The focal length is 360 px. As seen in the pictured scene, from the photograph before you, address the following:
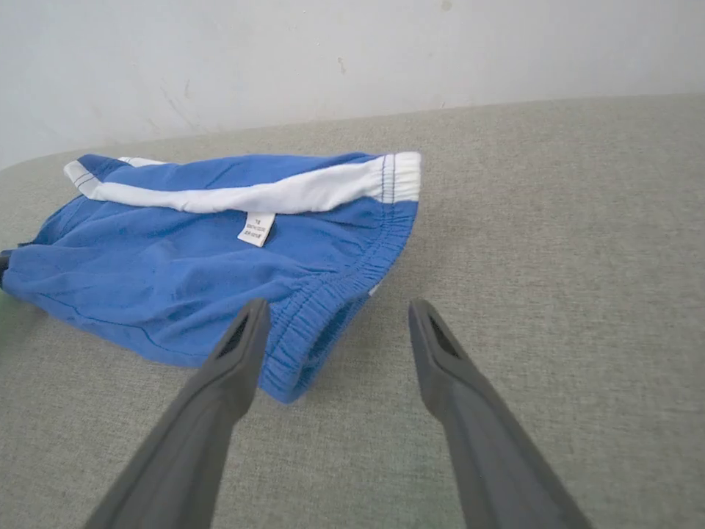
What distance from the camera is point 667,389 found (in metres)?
0.14

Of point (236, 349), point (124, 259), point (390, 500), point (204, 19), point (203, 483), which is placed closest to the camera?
point (203, 483)

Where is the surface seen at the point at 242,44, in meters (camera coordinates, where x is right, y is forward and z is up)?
(-0.135, 0.435, 0.270)

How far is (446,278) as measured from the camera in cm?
19.4

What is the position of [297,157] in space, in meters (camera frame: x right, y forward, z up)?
(-0.033, 0.212, 0.063)

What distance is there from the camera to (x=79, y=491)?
0.532ft

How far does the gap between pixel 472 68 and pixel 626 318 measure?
14.05 inches

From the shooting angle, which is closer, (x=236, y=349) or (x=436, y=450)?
(x=236, y=349)

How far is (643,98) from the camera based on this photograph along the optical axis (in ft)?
0.93

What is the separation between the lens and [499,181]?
9.43 inches

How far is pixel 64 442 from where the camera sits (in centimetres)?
17.6

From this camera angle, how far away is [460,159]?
26.3 centimetres

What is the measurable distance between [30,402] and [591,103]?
1.436 ft

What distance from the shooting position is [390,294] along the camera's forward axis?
0.634 feet

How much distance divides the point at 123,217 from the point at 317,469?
212 millimetres

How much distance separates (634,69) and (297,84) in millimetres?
387

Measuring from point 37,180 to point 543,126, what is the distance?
52.0 cm

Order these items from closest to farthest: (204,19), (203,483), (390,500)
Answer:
(203,483), (390,500), (204,19)

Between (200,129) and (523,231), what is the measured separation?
515mm

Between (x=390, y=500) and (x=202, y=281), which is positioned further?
(x=202, y=281)

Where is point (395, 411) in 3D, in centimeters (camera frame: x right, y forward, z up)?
(1.8, 15.8, -6.4)

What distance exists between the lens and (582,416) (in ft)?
0.47

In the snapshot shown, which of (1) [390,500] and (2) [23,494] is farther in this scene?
(2) [23,494]
